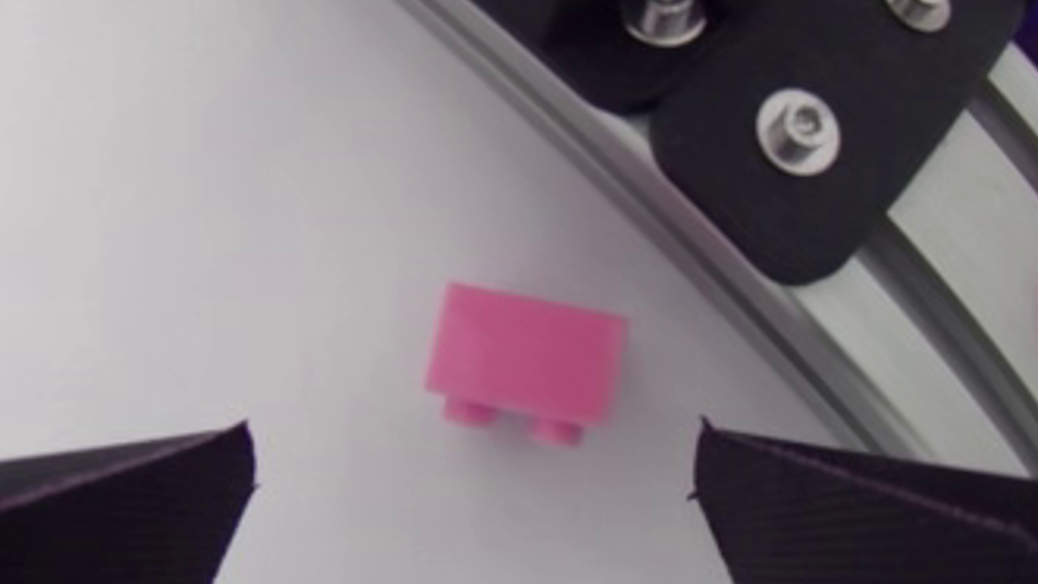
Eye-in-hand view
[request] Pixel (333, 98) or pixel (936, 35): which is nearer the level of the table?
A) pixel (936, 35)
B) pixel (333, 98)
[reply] B
